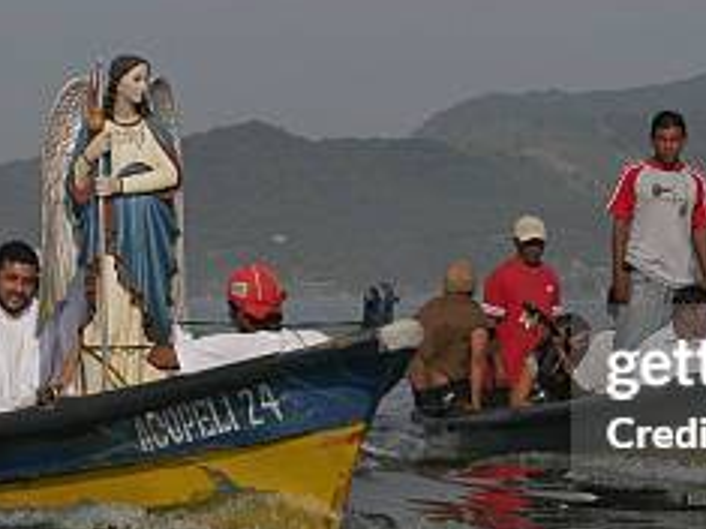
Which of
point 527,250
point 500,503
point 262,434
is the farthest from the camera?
point 527,250

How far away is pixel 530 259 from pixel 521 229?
59 cm

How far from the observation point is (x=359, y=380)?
644 inches

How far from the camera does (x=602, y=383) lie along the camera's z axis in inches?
955

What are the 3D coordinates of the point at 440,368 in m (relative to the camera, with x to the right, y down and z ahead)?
(0.77, 0.92, 26.51)

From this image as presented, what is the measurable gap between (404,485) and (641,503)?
6.81 feet

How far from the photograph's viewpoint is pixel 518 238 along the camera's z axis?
2475cm

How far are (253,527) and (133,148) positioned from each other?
235cm

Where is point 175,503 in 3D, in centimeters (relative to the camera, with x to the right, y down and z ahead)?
(-102, 138, 1721)

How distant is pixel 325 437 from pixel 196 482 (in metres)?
0.92

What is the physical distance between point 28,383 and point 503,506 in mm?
3659

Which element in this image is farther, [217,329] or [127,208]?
[217,329]

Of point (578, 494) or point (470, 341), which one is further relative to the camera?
point (470, 341)

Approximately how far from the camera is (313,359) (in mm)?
16194

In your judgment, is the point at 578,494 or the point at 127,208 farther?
the point at 578,494

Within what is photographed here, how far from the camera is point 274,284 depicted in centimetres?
1803

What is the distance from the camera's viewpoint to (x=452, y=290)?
1030 inches

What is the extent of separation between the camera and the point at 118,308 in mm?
17762

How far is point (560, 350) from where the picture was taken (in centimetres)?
2527

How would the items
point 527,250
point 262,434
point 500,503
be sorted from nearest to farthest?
point 262,434 → point 500,503 → point 527,250

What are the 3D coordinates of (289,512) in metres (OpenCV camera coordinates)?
(-0.36, 1.40, 16.85)

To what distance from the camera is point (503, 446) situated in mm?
24405

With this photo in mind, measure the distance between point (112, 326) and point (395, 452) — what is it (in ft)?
29.2
